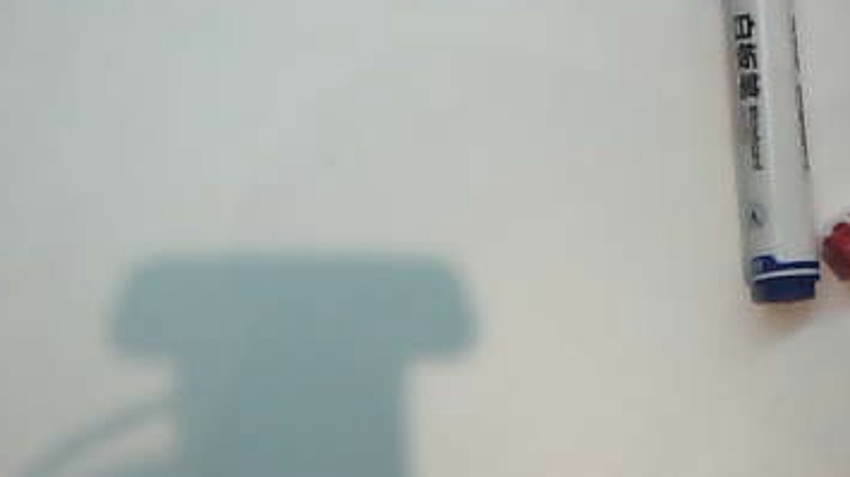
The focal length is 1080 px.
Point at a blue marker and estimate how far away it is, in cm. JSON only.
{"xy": [757, 10], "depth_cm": 26.7}
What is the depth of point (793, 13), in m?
0.270
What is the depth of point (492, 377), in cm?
27.4
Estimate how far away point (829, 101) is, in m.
0.276
